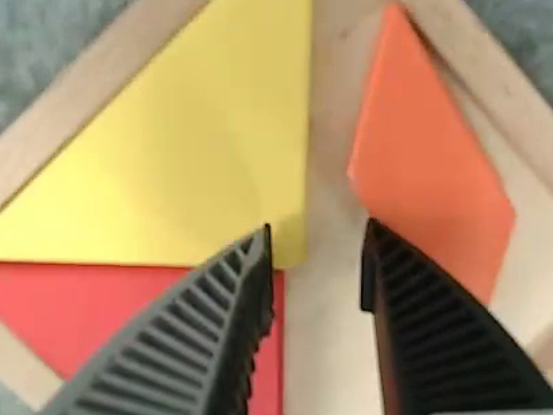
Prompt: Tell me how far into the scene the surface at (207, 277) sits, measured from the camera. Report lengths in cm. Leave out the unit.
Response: 10.5

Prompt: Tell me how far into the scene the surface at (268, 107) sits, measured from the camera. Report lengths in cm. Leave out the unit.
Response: 11.2

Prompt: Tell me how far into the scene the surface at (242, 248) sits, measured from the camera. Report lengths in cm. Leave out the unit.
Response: 11.3

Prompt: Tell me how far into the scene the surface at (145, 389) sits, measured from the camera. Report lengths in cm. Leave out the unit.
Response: 8.5

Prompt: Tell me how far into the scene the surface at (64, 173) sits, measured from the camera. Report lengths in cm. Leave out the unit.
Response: 12.0

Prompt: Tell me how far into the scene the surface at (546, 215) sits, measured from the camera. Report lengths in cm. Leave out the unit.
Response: 11.6

